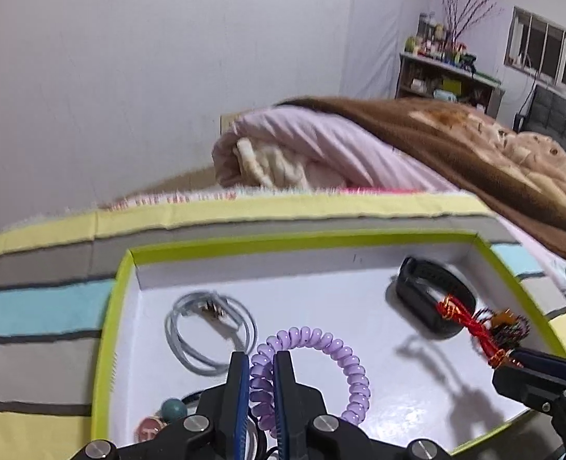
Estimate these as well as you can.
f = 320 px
- What's the z-distance of the point at (334, 122) from the camera? No need to be exact. Tell me briefly.
- It's roughly 548 millimetres from the lens.
- distance the point at (298, 63) and the point at (251, 282)
No need to be exact. Tell me briefly.
- About 1496 millimetres.
- Which one's further back, the point at (50, 271) or the point at (351, 23)? Tell me briefly.
- It's the point at (351, 23).
- Check which of the point at (251, 282) and the point at (320, 49) is farther from the camera. Tell me briefly.
- The point at (320, 49) is the more distant one.
- Find the depth of the point at (6, 346). No need to be exact. Tell me briefly.
- About 144 millimetres from the camera.
- What distance is the point at (298, 63) from the camera at? No need to be exact. Tell me briefly.
- Roughly 1432 millimetres from the viewpoint.
